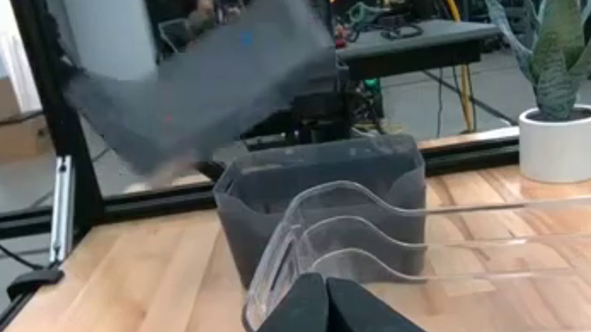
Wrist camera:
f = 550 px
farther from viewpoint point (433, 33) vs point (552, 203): point (433, 33)
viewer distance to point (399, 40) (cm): 121.7
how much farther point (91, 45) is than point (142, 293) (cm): 442.6
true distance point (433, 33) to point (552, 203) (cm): 69.6
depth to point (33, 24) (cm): 72.1
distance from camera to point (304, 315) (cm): 8.2
